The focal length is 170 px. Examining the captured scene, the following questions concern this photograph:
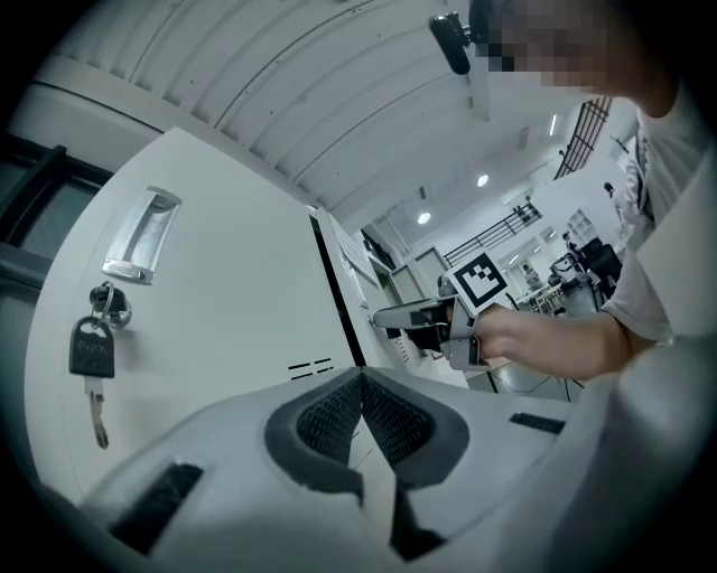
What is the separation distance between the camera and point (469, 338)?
19.3 cm

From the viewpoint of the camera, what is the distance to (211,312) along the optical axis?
0.362 feet

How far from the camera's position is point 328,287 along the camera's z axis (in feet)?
0.94

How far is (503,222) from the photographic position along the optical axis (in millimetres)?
5293

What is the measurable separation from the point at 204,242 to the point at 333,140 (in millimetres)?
1404

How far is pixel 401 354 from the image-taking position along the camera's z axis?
0.38m

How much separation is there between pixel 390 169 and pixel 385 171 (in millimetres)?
48

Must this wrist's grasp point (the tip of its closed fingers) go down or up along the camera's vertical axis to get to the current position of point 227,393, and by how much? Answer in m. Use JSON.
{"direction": "down", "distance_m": 0.025}

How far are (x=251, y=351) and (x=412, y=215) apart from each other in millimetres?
6172

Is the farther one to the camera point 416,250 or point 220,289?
point 416,250

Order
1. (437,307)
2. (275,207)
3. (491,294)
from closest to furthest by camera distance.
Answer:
(491,294) < (437,307) < (275,207)

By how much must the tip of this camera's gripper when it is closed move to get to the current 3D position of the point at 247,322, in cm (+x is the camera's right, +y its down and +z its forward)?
(-11.0, -1.9, 2.5)

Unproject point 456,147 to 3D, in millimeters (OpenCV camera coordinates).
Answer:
(896, -1278, 1175)

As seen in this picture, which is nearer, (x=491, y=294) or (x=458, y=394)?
(x=458, y=394)

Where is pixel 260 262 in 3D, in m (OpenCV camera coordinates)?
(-0.118, -0.027, 0.184)

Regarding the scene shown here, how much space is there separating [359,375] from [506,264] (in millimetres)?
8318

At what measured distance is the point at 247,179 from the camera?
0.23 m

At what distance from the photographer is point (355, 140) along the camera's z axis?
3.604 ft

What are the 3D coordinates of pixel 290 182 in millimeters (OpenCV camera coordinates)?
(-562, -839, 1208)

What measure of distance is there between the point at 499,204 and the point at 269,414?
8.50 metres

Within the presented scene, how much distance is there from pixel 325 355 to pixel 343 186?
63.69 inches

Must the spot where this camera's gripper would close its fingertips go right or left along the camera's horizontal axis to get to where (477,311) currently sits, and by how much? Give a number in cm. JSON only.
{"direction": "right", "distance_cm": 13.2}

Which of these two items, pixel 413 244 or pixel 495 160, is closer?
pixel 495 160

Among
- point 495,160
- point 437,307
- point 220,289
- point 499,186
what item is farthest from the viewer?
point 499,186

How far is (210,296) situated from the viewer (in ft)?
0.38

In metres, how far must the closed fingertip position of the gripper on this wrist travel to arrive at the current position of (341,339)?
0.14

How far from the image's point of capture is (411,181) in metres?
1.33
